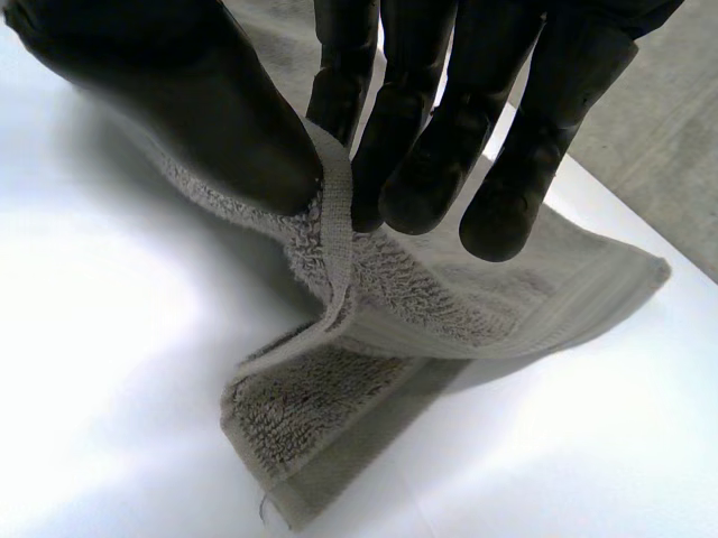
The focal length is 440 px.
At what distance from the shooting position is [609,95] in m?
0.597

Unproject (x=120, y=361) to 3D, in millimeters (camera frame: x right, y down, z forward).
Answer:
(-90, 37, 169)

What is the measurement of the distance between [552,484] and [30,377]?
22.8 centimetres

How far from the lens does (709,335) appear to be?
0.408 meters

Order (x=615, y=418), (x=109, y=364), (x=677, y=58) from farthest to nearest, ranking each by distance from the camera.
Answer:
1. (x=677, y=58)
2. (x=615, y=418)
3. (x=109, y=364)

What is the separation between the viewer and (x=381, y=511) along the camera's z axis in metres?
0.171

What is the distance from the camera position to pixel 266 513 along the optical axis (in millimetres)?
153

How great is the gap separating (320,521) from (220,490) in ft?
0.125

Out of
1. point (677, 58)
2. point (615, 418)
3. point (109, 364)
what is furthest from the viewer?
point (677, 58)

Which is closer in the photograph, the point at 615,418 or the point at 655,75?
the point at 615,418

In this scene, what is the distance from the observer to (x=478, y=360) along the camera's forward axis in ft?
0.828

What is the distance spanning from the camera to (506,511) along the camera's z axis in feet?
0.627

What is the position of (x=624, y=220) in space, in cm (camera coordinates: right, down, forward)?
(33.5, -5.6, 54.6)

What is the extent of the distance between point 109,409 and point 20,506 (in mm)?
35

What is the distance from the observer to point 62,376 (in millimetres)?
159

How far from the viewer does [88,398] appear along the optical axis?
0.514 ft

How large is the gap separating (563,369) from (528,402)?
51 mm

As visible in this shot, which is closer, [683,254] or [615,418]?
[615,418]

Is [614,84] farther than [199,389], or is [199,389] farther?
[614,84]

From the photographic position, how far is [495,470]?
8.05 inches

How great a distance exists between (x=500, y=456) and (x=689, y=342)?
28.2cm

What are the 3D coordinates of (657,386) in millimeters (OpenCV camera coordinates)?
(218, 87, 315)

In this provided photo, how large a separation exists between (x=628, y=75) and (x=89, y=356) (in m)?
0.680
